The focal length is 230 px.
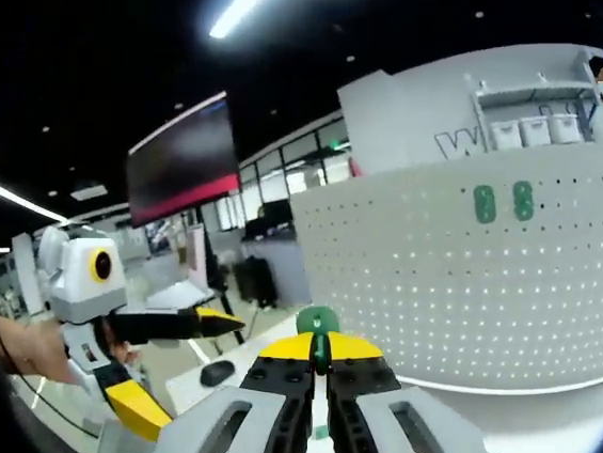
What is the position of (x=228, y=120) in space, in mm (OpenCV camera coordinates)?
(-231, -329, 625)

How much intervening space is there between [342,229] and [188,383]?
1.709 feet

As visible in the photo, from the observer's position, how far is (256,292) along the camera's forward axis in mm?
2600

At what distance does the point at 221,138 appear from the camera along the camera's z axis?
2.081 feet

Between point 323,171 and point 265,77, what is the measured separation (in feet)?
7.25

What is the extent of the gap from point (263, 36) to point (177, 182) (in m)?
1.85

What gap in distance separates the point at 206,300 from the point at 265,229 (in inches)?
91.62

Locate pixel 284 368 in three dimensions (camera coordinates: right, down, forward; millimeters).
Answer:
(-7, 51, 71)

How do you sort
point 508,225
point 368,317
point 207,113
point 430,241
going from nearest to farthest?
point 508,225, point 430,241, point 368,317, point 207,113

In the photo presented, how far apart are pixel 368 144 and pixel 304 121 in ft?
5.59

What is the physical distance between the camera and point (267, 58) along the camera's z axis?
1.93 metres

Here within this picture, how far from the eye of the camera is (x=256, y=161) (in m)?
5.41

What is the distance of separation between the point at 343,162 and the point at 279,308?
265.4cm

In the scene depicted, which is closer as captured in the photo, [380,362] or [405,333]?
[380,362]

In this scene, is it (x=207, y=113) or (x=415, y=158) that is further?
(x=415, y=158)

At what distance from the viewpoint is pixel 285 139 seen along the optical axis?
462.3 centimetres

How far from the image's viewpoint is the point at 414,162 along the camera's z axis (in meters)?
2.47

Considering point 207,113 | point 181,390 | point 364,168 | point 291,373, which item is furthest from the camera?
point 364,168

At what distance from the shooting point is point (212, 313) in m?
0.20

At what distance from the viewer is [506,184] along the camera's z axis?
169 mm

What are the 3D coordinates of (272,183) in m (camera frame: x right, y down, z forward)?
(-0.677, -1.003, 5.185)

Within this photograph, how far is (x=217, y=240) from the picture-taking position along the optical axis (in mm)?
4956

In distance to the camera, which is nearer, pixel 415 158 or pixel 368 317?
pixel 368 317
